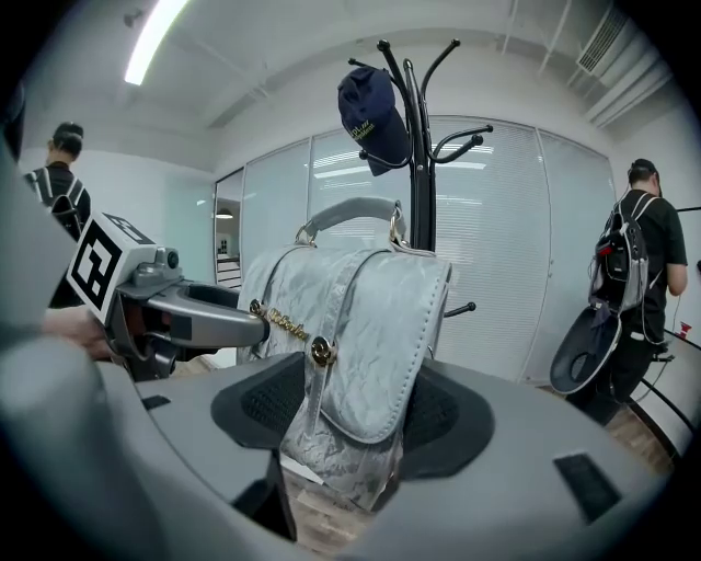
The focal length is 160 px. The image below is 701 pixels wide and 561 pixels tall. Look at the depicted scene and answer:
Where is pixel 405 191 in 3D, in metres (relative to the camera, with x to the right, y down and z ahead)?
(0.440, -0.720, 1.227)

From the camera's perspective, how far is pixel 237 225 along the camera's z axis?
7.050 ft

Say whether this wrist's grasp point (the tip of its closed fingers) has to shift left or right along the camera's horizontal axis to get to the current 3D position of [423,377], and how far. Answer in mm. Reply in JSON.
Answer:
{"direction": "right", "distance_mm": 38}

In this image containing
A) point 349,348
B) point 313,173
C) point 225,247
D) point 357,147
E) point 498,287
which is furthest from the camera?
point 225,247

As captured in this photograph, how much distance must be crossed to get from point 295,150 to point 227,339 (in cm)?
214.8

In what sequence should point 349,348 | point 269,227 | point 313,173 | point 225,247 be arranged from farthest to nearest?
point 225,247
point 269,227
point 313,173
point 349,348

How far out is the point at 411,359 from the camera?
0.064 meters

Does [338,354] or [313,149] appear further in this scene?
[313,149]

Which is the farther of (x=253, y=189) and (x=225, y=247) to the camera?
(x=225, y=247)

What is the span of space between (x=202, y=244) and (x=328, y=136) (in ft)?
8.373

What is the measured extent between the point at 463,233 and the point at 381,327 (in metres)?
1.402

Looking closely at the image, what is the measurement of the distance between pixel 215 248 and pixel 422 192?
3318mm

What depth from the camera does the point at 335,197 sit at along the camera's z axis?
4.730ft

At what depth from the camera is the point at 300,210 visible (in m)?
1.592

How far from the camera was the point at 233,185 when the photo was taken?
2068mm

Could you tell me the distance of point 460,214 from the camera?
1108 millimetres

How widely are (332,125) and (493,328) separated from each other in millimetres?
2423

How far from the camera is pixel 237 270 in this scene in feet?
8.580

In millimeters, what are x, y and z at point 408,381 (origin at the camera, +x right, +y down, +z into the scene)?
(24, 44, 63)

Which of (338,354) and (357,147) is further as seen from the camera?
(357,147)

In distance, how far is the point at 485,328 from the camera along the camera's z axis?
44.45 inches

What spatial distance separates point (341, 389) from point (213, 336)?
0.311ft

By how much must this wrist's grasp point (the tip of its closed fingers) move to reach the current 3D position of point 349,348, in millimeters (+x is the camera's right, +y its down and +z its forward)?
(6, -20, -31)

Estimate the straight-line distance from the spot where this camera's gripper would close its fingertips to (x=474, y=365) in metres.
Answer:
1.687

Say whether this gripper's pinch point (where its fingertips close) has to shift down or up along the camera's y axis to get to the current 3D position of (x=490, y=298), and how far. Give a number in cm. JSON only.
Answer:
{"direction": "down", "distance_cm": 10.1}

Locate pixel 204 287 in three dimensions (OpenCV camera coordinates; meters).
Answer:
(-0.166, 0.009, 0.151)

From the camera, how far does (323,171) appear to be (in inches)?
57.04
